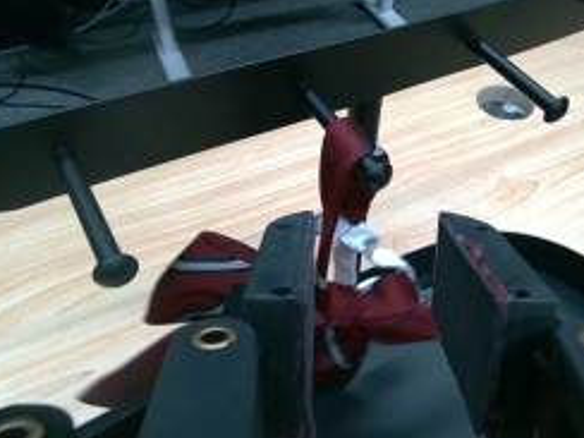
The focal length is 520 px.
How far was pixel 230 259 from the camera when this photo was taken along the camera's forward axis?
0.15m

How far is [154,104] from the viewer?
0.434ft

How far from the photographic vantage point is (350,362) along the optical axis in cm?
21.6

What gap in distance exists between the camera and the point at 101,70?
5.328 ft

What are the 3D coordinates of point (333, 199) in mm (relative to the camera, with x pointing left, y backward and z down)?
(-12, -144, -5)

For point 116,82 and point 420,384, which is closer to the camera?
point 420,384

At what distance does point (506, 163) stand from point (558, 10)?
223mm

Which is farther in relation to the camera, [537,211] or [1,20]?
[1,20]

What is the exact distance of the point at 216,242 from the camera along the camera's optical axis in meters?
0.15

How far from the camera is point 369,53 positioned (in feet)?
0.51

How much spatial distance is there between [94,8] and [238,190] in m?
1.72

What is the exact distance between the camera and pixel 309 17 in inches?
70.92

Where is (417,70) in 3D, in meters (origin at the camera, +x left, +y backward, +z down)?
(-0.042, -0.169, -0.049)

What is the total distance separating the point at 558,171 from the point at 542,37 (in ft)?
0.75

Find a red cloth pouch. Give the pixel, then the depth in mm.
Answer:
(204, 276), 153 mm

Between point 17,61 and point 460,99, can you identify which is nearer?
point 460,99

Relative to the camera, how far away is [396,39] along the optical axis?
0.16 m

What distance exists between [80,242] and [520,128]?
13.81 inches

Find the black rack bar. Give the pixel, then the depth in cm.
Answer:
(214, 101), 14.0 cm
